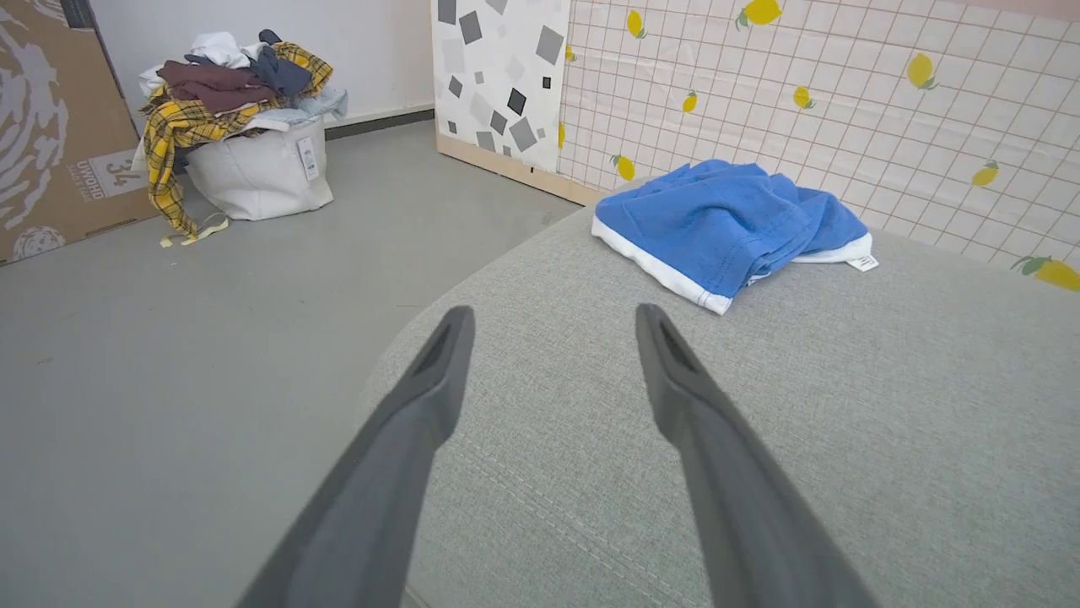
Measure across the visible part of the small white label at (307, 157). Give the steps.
Real span ≈ 10.5 cm
Endpoints: (303, 138), (313, 178)
Span in pixels = √((313 − 303)² + (178 − 138)²) = 41 px
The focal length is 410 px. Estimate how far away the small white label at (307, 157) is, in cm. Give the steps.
Distance from the camera = focal length × real span / span in pixels = 410 × 10.5 / 41 = 105.0 cm
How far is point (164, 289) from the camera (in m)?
0.897
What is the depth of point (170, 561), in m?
0.491
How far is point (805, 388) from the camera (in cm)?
25.2
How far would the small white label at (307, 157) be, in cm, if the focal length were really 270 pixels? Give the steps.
Distance from the camera = focal length × real span / span in pixels = 270 × 10.5 / 41 = 69.1 cm
